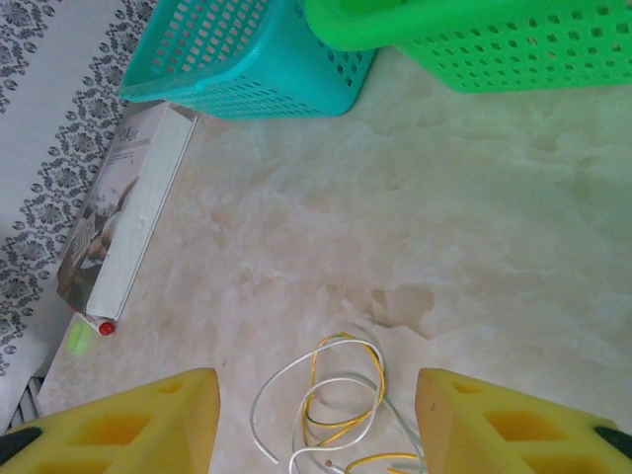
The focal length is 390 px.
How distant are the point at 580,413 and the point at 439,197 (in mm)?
164

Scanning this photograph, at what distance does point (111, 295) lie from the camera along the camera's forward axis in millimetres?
441

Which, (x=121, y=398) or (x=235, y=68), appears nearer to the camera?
(x=121, y=398)

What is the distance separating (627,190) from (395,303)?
0.384ft

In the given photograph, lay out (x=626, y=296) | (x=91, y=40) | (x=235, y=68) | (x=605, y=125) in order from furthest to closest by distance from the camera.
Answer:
(x=91, y=40) > (x=235, y=68) > (x=605, y=125) > (x=626, y=296)

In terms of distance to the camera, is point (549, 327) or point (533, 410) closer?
point (533, 410)

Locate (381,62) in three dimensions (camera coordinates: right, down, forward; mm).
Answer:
(50, -136, 294)

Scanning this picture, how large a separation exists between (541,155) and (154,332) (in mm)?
360

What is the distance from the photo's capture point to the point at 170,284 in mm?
397

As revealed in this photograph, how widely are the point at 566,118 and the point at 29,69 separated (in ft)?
2.155

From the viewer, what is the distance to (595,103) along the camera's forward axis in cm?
18.1

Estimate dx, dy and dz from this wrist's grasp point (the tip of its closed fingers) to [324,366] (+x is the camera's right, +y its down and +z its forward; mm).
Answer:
(4, 40, 141)

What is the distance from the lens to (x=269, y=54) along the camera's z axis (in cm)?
21.6

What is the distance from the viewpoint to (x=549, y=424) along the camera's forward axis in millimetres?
67

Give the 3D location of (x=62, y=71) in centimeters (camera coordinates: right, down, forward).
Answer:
(-37.3, -25.0, 56.5)

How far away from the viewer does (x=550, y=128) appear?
0.191 metres

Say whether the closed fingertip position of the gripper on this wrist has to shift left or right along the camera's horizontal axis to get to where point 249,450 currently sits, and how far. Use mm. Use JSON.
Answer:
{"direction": "left", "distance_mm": 44}

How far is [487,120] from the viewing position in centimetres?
21.7

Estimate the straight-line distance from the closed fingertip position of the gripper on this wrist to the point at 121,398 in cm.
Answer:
4.3

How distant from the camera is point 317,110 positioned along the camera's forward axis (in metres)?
0.291

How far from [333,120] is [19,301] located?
555 mm

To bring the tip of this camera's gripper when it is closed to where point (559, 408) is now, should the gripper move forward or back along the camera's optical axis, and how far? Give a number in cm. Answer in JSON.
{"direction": "back", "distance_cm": 2.3}

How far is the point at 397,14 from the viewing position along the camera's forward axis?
146 millimetres

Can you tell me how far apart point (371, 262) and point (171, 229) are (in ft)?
0.931

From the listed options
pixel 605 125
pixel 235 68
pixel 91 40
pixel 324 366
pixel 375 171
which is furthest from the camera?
pixel 91 40

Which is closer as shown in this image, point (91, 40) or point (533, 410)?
point (533, 410)

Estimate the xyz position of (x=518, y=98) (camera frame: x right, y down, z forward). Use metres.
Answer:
(0.110, -0.077, 0.208)
